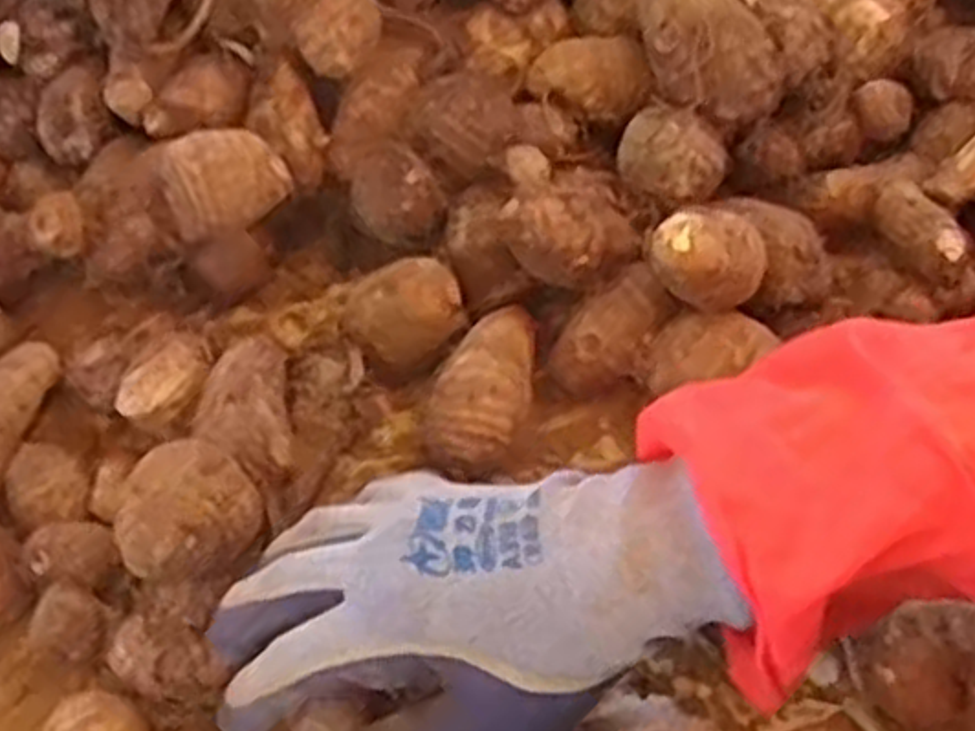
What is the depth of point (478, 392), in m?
0.500
